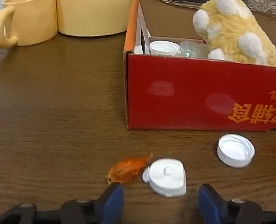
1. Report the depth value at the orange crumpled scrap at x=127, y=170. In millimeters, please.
178
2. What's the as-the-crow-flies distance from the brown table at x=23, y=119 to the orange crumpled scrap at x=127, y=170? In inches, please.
5.0
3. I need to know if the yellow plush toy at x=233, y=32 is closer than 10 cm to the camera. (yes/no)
No
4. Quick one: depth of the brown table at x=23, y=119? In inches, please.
9.4
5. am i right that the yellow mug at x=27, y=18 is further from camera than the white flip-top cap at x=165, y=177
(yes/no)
Yes
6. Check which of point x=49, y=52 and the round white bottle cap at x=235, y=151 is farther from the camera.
point x=49, y=52
